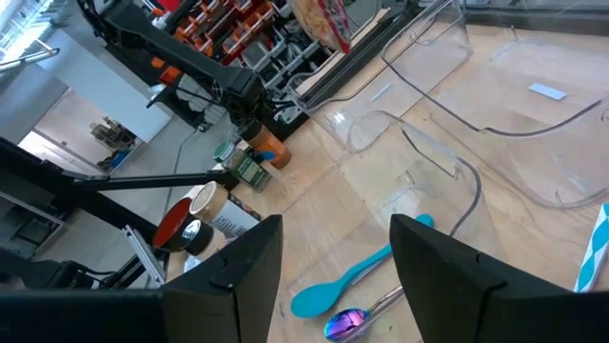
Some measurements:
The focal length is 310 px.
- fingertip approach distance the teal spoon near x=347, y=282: 6.7 inches
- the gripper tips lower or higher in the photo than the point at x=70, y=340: higher
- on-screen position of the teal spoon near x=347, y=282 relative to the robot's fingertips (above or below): below
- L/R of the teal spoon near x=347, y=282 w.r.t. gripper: right
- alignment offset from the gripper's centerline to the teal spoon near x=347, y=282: 1.3 inches to the right / 6.6 inches down
